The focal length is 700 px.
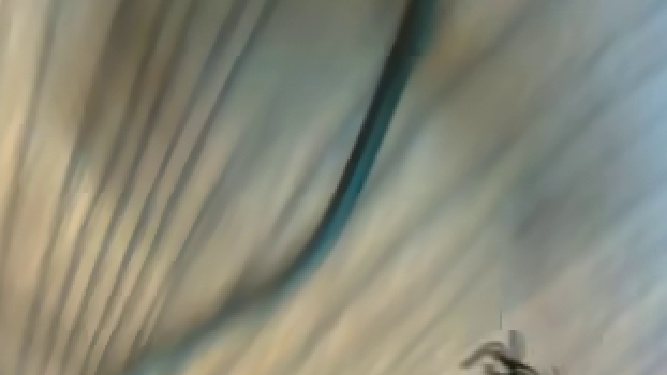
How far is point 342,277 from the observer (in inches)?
5.57

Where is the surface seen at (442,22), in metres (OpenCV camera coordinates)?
(0.016, -0.025, 0.109)

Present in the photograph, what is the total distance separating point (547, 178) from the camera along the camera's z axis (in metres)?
0.123

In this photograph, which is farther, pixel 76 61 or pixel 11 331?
pixel 11 331

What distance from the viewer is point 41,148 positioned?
13.2 centimetres

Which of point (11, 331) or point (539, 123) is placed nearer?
point (539, 123)

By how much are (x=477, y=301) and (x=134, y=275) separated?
0.071 metres

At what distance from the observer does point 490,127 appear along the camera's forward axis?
0.389 feet

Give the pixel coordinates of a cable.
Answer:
(365, 148)

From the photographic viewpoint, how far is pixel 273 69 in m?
0.117

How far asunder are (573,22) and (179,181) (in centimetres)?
7.3

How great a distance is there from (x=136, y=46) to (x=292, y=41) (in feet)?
0.091

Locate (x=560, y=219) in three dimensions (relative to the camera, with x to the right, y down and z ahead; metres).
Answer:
(0.038, 0.005, 0.128)

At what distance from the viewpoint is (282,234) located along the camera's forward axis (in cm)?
13.7

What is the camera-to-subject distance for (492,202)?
0.127 meters

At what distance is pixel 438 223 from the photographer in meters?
0.131

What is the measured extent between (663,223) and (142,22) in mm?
93

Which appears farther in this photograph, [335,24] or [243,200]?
[243,200]
